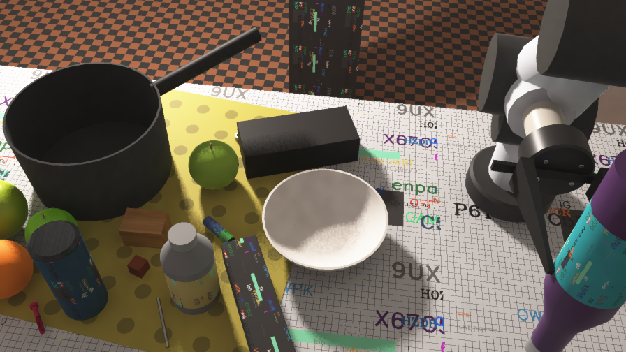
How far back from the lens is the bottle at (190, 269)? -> 63.8 cm
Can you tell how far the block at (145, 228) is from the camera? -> 74.7 cm
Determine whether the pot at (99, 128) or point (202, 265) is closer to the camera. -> point (202, 265)
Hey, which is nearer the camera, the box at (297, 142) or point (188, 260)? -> point (188, 260)
